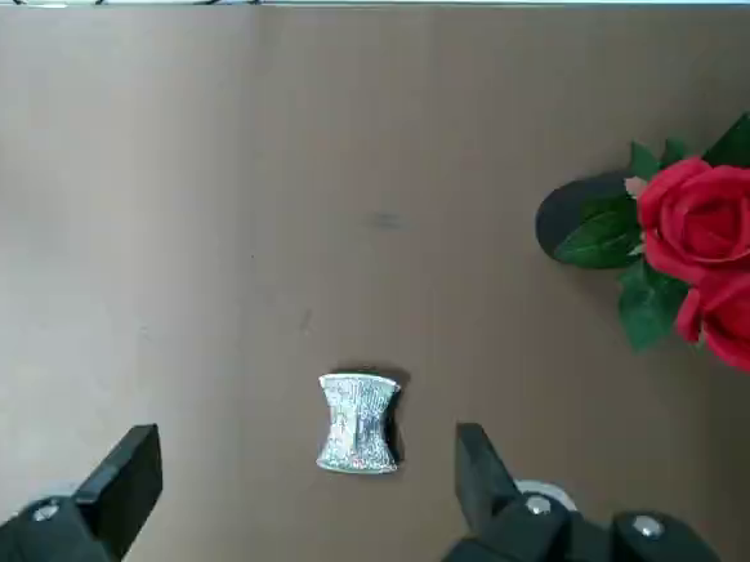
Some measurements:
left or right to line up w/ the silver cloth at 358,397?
Right.

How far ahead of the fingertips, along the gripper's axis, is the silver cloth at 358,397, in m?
0.41 meters.

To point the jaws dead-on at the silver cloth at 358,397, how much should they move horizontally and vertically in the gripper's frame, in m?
0.03 meters right, then 0.16 meters down.

